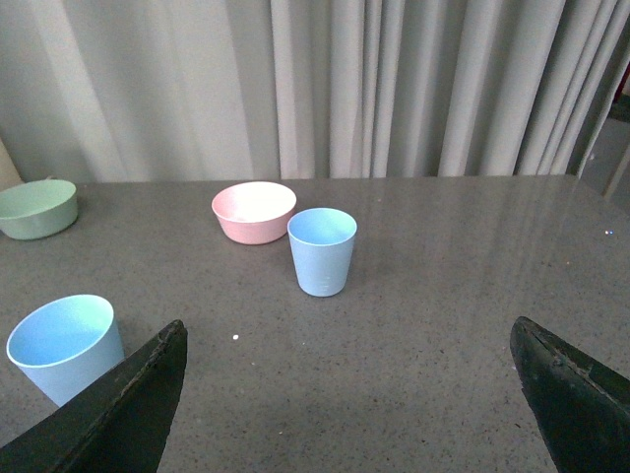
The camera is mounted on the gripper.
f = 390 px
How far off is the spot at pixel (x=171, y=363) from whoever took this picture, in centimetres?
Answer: 8.9
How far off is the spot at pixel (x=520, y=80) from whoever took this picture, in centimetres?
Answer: 62.9
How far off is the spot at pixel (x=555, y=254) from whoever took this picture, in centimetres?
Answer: 52.5
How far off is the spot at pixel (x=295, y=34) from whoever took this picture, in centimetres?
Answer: 58.4
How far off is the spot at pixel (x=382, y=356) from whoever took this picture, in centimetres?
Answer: 38.3
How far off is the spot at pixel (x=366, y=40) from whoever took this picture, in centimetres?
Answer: 59.1
